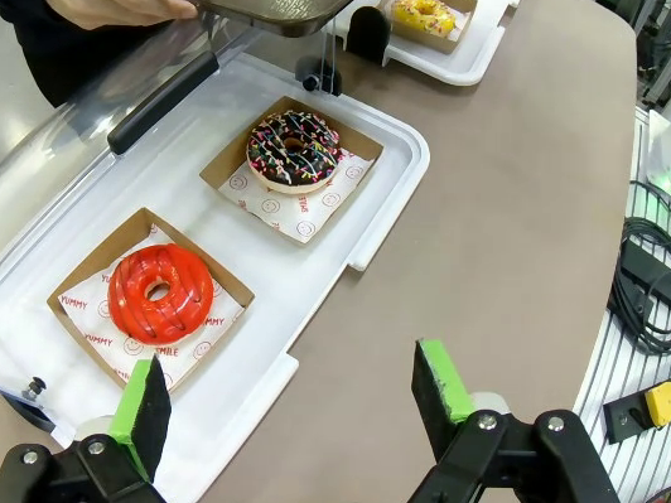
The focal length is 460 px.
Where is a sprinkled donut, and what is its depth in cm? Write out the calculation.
Pixel: (294, 150)
Edge pixels: (261, 123), (326, 180)
Span in the image = √((326 - 261)² + (180 - 123)²) = 86 px
Real span ≈ 9.0 cm
Depth = focal length · real span / span in the image = 460 · 9.0 / 86 = 48.1 cm
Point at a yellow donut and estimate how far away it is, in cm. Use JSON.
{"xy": [420, 11], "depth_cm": 59.4}
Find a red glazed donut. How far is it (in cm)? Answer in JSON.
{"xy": [162, 320], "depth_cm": 35.8}
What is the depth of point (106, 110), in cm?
27.7
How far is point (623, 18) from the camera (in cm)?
188.8
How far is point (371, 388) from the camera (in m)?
0.369
